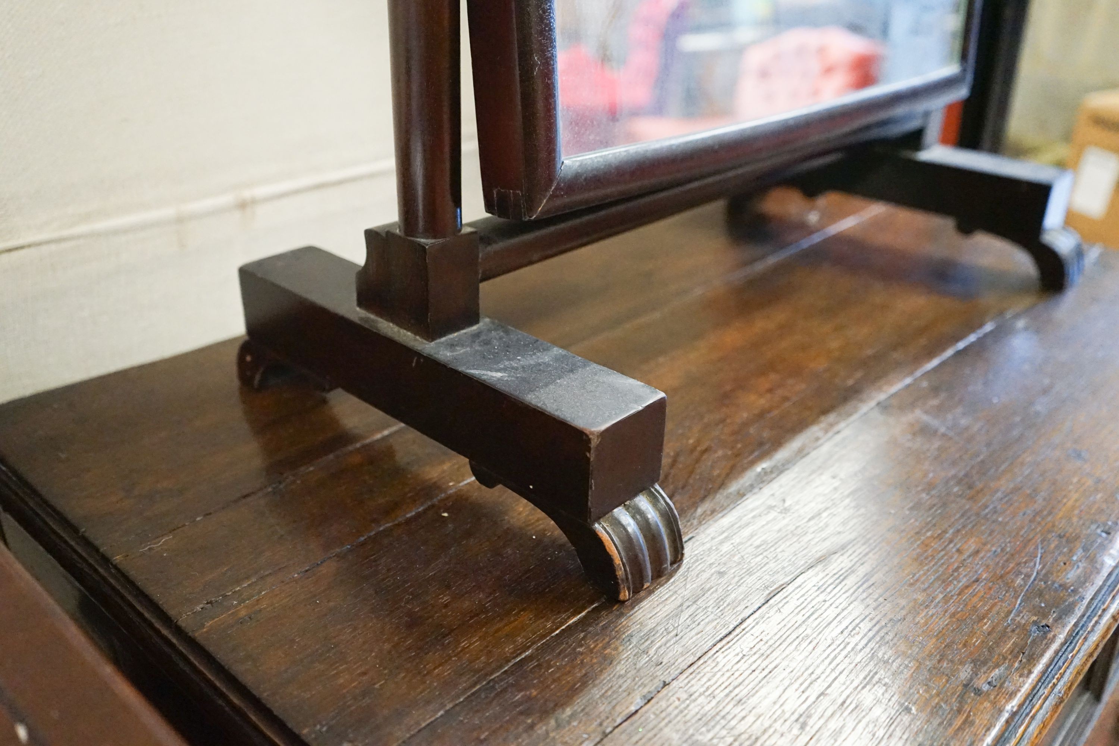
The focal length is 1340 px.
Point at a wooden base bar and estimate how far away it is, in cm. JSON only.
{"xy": [486, 408], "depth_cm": 54.8}
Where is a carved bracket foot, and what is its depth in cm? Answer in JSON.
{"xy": [270, 369], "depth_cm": 69.5}
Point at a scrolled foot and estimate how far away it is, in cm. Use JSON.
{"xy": [630, 545], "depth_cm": 53.2}
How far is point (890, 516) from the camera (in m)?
0.59
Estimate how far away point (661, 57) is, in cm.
63.0
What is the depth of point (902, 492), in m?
0.61
